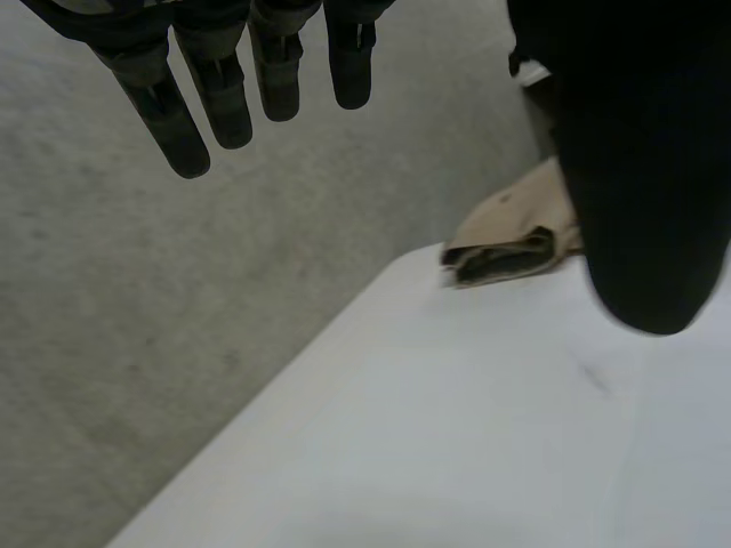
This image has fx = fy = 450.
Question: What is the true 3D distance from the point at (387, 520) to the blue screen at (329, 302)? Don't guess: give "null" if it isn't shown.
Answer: null

